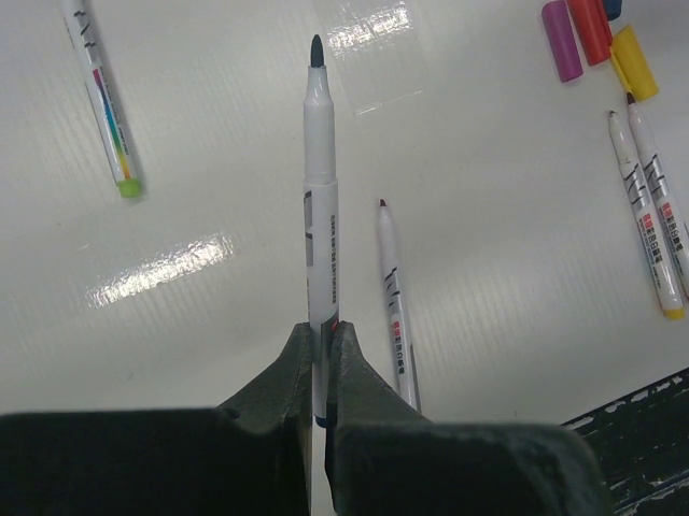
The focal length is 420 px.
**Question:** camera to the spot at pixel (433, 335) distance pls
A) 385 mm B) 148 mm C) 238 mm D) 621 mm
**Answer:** C

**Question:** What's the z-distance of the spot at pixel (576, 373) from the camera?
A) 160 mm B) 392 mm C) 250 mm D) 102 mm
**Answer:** C

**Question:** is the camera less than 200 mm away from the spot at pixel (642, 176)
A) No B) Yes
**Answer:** A

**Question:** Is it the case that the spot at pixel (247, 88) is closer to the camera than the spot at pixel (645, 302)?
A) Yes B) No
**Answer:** A

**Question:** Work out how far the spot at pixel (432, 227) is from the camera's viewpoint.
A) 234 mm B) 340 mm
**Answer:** A

